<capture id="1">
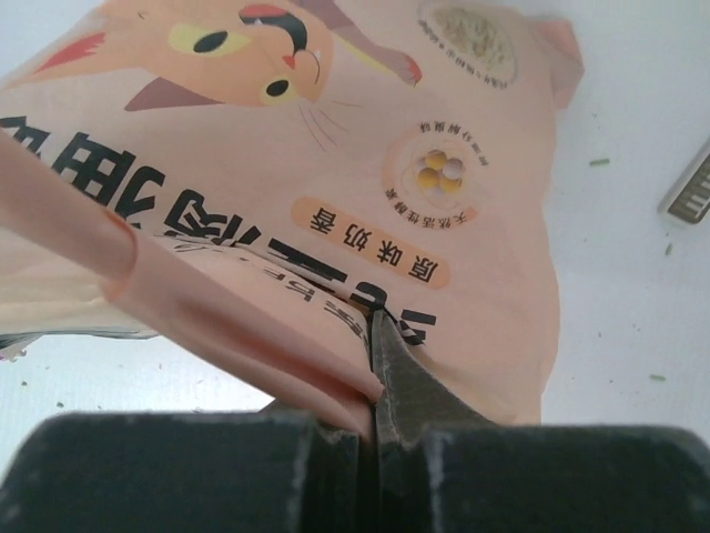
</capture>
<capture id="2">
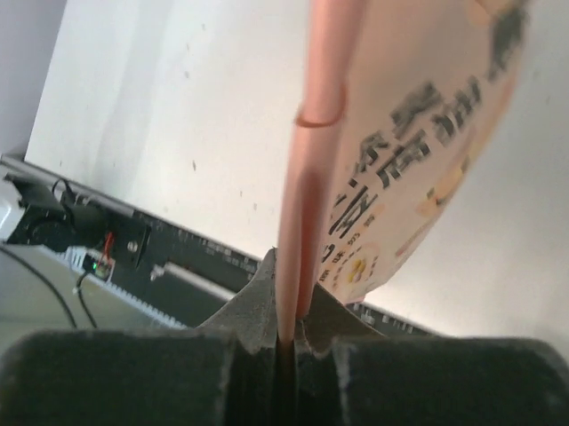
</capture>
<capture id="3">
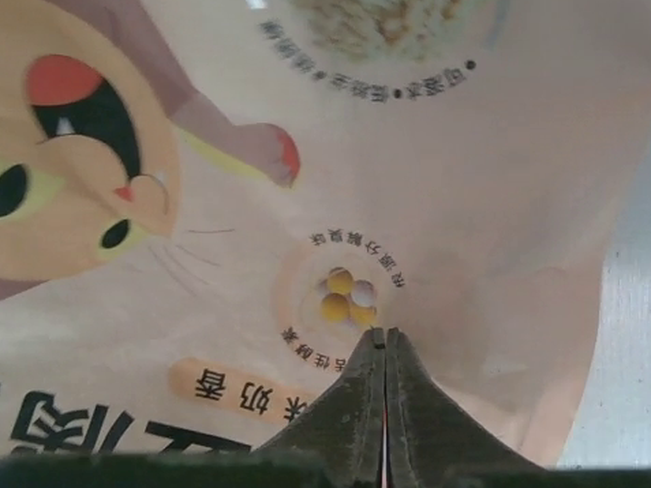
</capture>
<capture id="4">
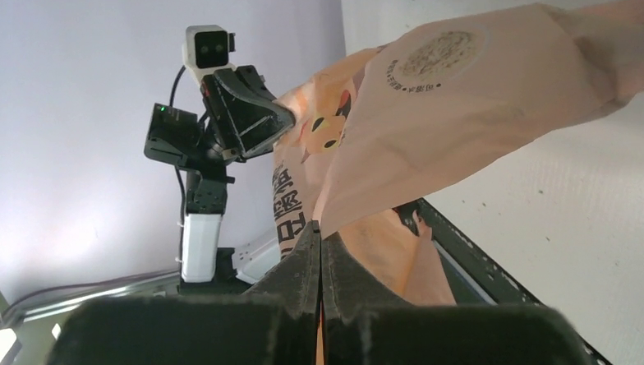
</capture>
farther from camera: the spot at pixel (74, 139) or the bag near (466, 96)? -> the spot at pixel (74, 139)
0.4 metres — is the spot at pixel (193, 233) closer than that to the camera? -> no
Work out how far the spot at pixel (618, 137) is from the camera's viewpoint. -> 0.230 metres
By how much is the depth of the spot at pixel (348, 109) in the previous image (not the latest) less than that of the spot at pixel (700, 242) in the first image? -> 0.124 metres
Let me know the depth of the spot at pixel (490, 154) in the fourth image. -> 0.151 metres
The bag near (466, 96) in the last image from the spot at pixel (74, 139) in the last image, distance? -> 0.876 metres
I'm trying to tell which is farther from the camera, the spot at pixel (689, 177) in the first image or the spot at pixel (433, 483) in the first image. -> the spot at pixel (689, 177) in the first image
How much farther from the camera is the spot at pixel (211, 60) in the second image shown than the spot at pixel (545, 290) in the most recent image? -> 0.199 metres
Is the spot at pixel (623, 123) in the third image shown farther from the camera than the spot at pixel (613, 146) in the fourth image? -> no
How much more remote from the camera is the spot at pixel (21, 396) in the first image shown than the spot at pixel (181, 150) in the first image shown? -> 0.168 metres
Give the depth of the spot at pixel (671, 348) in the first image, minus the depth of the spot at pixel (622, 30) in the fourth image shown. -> 0.085 metres
